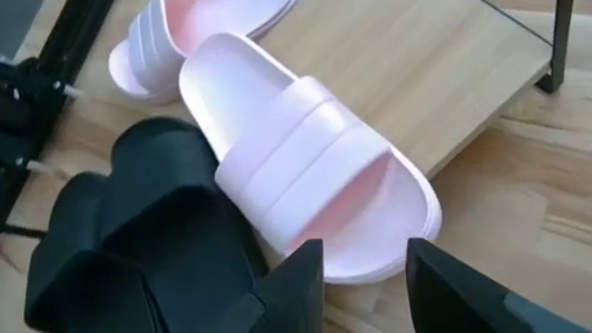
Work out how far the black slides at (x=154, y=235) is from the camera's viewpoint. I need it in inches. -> ~12.5 in.
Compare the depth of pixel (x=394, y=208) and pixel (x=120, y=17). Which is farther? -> Pixel (x=120, y=17).
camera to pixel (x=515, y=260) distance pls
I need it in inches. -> ~10.5 in.
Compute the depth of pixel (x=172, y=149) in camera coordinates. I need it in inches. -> ~12.6 in.
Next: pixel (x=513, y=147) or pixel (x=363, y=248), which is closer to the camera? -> Pixel (x=363, y=248).
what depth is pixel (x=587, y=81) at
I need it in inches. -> ~11.0 in.
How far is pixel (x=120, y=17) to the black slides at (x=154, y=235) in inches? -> ~15.5 in.
